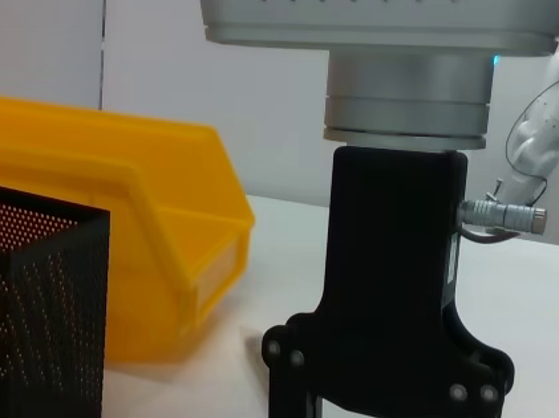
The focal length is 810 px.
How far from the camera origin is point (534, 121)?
6.276 ft

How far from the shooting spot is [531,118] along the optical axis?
1930mm

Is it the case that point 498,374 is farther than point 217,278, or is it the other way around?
point 217,278

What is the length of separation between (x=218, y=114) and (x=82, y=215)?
0.49 metres

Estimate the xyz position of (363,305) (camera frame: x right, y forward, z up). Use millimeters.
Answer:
(25, 241, -29)

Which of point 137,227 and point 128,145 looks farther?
point 128,145

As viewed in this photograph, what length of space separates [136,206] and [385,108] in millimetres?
221

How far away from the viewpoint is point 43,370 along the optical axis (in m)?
0.34

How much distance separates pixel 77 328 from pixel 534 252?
1.642 feet

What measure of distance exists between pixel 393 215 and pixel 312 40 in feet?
0.18

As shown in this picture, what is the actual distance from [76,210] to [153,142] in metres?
0.18

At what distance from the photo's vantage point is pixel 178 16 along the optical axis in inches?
32.90

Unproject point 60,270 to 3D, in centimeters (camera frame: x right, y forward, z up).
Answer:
(-9.2, 33.7, -2.6)

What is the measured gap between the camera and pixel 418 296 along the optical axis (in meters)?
0.23

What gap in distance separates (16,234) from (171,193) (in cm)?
17.3

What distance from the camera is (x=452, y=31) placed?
199 millimetres

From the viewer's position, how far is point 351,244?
238 mm

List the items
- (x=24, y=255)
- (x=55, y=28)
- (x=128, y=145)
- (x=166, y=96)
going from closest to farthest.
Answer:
(x=24, y=255) → (x=128, y=145) → (x=55, y=28) → (x=166, y=96)

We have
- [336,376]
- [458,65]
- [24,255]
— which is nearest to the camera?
[458,65]

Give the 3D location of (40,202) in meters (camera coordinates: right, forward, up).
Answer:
(-0.113, 0.380, 0.003)

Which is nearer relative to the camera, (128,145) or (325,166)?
(128,145)

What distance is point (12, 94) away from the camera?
71.3 centimetres

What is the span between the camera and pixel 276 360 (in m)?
0.26
